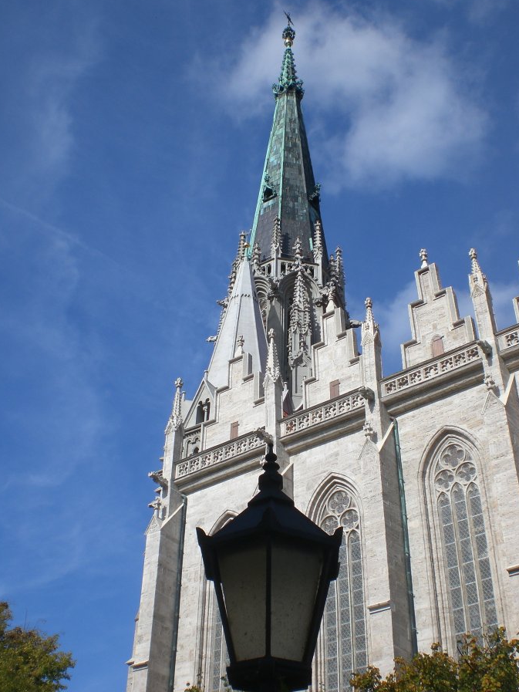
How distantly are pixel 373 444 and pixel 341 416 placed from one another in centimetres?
169

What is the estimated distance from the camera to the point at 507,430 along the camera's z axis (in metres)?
17.3

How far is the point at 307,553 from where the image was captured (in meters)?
3.88

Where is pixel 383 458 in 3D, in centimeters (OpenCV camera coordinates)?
(289, 262, 1922)

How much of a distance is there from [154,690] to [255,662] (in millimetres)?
18061

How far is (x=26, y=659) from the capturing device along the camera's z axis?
19708 millimetres

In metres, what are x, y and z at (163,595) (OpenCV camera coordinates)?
(-2.49, 6.50, 21.59)

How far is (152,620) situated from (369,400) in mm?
7855

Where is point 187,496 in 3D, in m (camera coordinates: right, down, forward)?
(-2.06, 4.31, 23.74)

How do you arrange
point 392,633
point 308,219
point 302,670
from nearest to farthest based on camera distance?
1. point 302,670
2. point 392,633
3. point 308,219

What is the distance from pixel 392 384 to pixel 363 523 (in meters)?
3.51

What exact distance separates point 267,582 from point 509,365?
1602 cm

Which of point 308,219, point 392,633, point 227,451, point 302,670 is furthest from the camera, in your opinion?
point 308,219

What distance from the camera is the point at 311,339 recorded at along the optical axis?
141 feet

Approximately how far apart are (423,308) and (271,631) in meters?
18.9

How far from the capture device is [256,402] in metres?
24.2

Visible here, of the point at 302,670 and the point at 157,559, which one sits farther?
the point at 157,559

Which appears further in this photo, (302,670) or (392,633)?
(392,633)

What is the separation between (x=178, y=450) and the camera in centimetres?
2470

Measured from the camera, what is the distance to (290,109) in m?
57.8

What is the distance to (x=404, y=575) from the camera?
17797mm

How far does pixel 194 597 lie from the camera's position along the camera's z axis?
2160 centimetres
